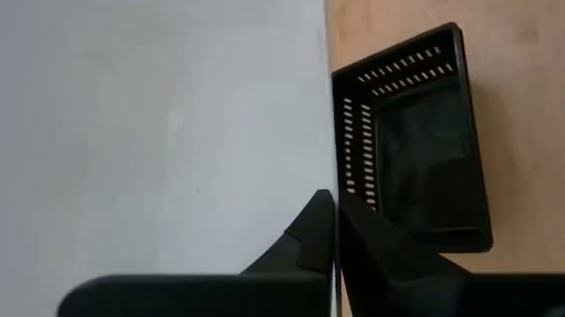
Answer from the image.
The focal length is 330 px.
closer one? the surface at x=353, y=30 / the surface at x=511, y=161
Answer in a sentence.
It looks like the surface at x=511, y=161 is nearer.
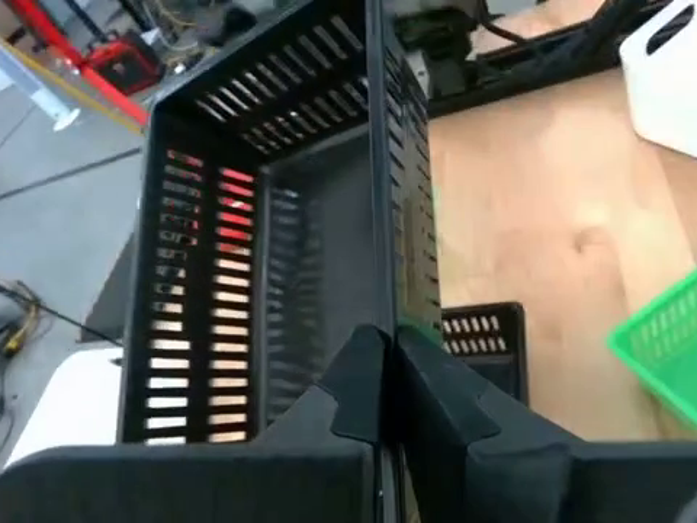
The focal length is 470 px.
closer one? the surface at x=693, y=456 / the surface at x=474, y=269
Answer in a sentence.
It looks like the surface at x=693, y=456 is nearer.
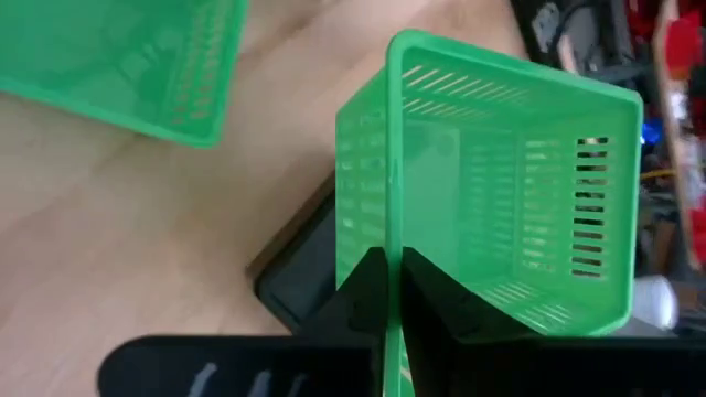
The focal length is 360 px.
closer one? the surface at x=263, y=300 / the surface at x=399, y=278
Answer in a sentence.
It looks like the surface at x=399, y=278 is nearer.
